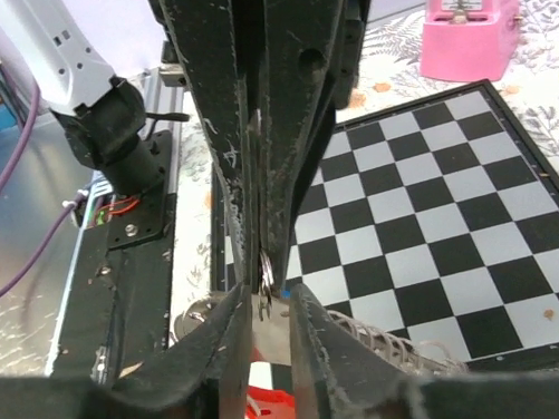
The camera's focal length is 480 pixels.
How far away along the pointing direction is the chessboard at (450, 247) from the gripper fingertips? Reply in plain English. 16.1 cm forward.
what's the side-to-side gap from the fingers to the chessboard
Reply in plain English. Maybe 14.5 cm right.
